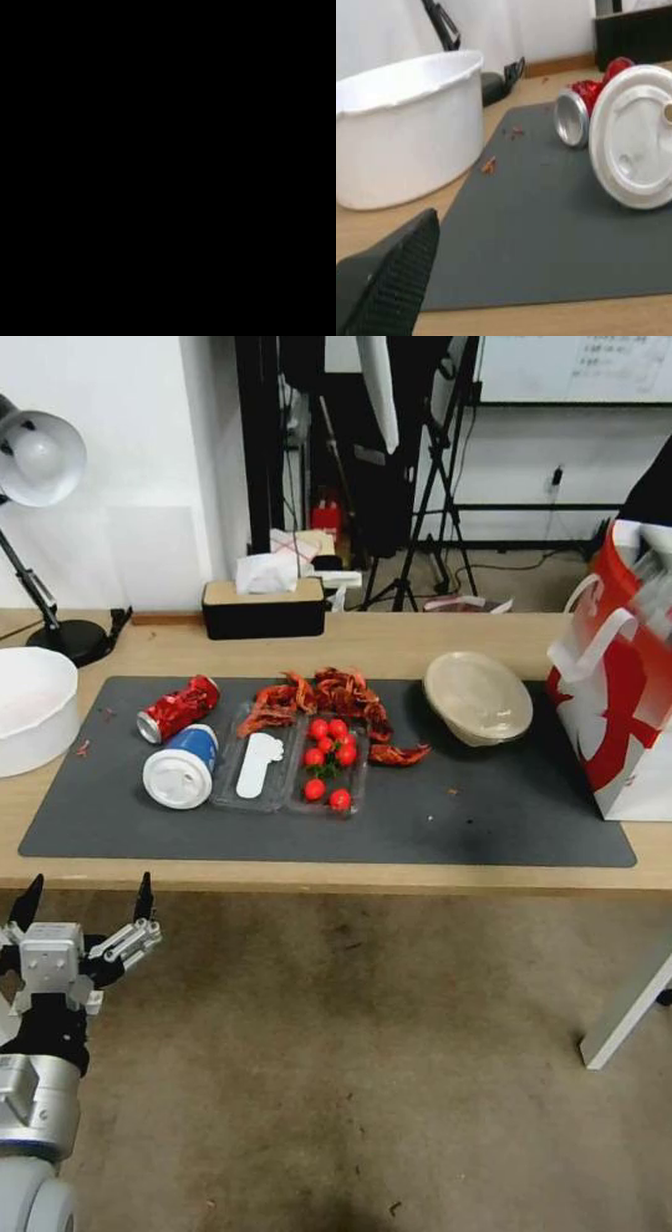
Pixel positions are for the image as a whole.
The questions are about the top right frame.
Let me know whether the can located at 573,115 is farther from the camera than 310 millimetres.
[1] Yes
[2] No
1
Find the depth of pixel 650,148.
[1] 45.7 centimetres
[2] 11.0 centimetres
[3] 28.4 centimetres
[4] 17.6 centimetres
3
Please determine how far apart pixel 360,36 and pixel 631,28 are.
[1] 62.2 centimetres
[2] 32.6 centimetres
1
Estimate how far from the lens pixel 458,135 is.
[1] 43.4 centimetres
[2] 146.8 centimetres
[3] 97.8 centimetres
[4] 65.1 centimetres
1
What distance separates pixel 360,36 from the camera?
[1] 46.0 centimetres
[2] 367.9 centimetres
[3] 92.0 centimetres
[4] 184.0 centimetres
3
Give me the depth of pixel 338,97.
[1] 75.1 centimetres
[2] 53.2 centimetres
2
